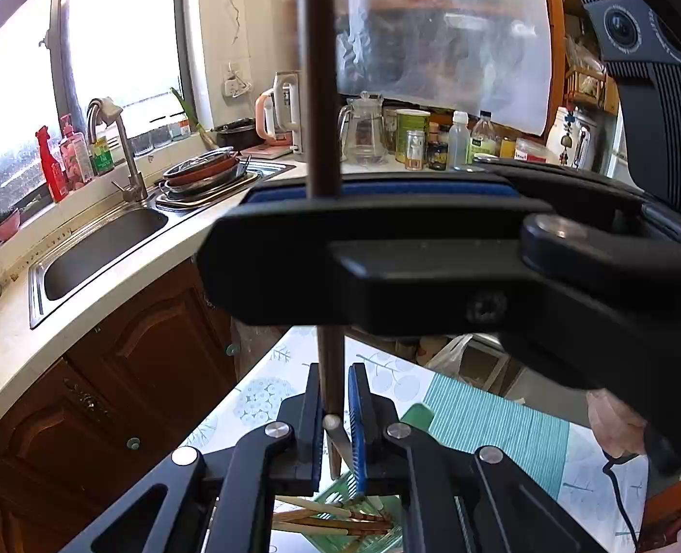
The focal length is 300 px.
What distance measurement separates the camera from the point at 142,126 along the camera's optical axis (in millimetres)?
881

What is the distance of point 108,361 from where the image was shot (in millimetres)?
448

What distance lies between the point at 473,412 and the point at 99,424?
71.7 cm

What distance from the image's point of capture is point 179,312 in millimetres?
585

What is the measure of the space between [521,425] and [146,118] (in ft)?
4.667

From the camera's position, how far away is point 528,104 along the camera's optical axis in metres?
0.546

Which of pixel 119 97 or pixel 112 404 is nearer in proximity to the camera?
pixel 112 404

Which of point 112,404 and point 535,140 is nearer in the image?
point 112,404

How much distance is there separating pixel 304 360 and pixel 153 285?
342mm

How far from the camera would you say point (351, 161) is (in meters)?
0.876

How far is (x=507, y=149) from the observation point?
66.3 centimetres

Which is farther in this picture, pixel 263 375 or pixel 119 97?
pixel 119 97

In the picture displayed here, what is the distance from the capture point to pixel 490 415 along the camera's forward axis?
328mm

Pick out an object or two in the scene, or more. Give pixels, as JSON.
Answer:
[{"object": "green basket", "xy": [368, 542]}]

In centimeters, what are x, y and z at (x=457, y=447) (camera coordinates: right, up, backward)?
(14.3, -20.2, -29.9)

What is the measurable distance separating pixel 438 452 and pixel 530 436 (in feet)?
1.160

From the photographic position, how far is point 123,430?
0.490 meters

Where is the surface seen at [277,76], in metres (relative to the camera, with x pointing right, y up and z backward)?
(-0.178, 0.591, -0.725)
